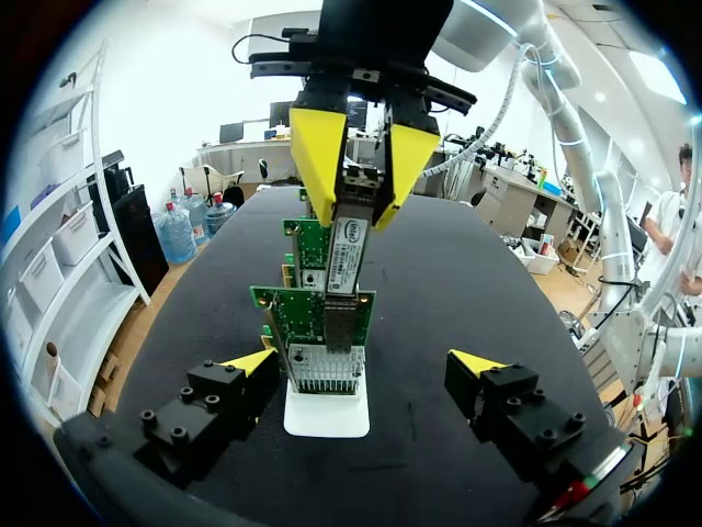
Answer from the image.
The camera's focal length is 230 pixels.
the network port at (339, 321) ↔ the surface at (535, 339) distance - 34.0 centimetres.
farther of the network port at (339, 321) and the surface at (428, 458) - The surface at (428, 458).
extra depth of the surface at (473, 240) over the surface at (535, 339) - 22.4 centimetres.
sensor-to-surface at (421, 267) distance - 39.8 centimetres.
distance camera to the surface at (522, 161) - 217.2 centimetres.
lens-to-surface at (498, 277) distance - 39.6 centimetres.
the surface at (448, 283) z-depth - 36.7 centimetres.
